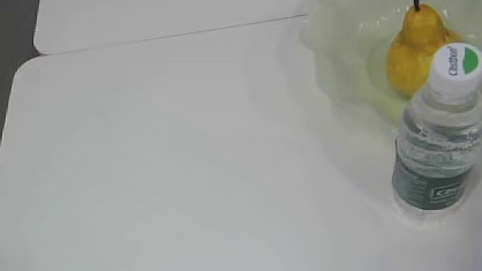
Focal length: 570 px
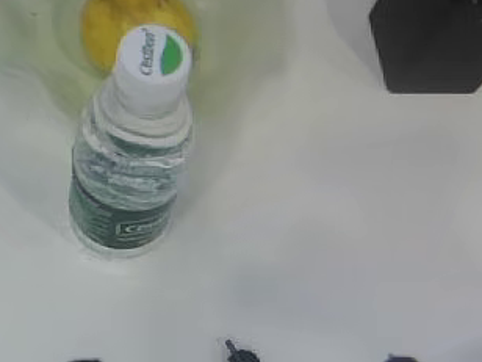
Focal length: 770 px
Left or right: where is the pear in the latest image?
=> Left.
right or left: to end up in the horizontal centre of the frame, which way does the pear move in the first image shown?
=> Left.
